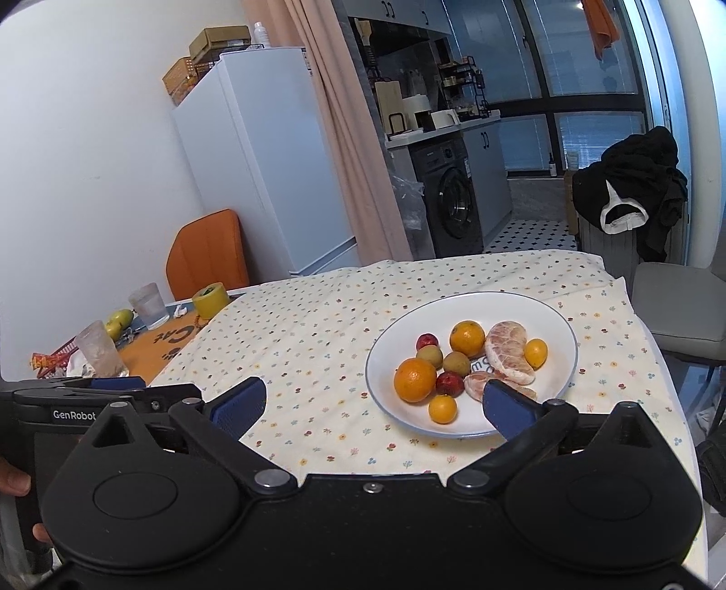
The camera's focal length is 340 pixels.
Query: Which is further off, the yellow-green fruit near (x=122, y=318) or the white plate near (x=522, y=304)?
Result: The yellow-green fruit
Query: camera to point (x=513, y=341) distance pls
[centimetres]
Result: 32.4 cm
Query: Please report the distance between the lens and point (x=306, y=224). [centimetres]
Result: 120.8 cm
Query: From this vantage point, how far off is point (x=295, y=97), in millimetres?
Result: 1082 mm
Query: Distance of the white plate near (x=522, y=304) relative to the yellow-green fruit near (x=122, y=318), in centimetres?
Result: 99.2 cm
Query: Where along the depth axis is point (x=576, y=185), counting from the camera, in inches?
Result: 38.3 in
